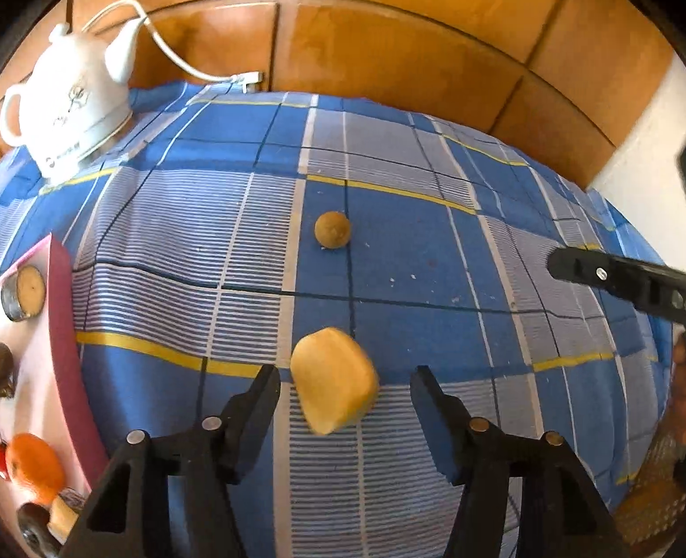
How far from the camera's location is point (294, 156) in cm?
22.6

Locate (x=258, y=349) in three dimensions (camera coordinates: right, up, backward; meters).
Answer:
(-0.043, -0.036, -0.132)

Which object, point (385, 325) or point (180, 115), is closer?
point (385, 325)

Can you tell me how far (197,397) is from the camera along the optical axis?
0.11 m

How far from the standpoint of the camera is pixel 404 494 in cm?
10.3

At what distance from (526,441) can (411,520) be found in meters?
0.08

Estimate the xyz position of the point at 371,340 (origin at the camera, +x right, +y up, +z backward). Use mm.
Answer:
(16, -34, -149)

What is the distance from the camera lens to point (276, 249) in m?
0.17

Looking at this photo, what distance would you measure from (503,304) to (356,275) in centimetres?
12.0

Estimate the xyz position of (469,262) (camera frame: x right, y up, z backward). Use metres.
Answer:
(0.102, 0.015, -0.203)

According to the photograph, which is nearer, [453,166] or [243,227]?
[243,227]

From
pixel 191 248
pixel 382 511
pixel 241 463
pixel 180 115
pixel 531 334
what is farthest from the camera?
pixel 180 115

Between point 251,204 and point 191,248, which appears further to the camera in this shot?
point 251,204

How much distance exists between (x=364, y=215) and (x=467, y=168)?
0.18m

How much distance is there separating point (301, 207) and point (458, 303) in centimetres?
13.2

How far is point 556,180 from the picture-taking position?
1.290 feet

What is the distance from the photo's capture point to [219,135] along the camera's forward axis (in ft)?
0.74

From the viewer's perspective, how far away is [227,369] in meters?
0.12

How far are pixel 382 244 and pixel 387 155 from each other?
4.92 inches

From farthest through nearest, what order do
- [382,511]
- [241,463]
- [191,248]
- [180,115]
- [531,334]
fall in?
[180,115] > [531,334] > [191,248] > [382,511] > [241,463]

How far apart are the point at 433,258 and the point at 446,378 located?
0.09 meters

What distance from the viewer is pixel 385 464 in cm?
11.2

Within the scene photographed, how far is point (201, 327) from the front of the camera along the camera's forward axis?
0.13 meters
